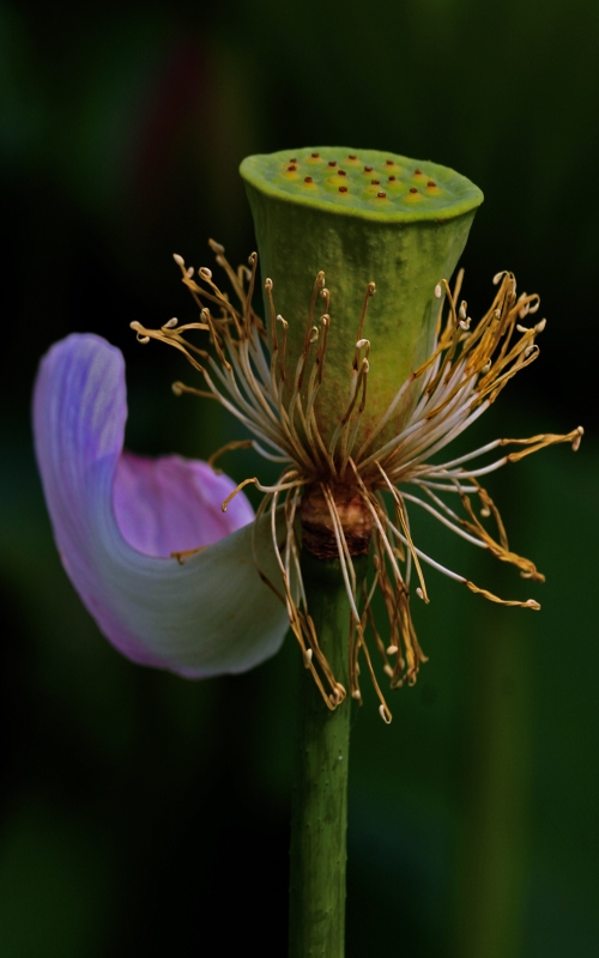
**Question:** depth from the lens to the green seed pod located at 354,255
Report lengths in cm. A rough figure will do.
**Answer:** Its depth is about 22 centimetres.

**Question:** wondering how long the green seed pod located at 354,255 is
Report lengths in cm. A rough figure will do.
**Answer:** Approximately 4 centimetres.

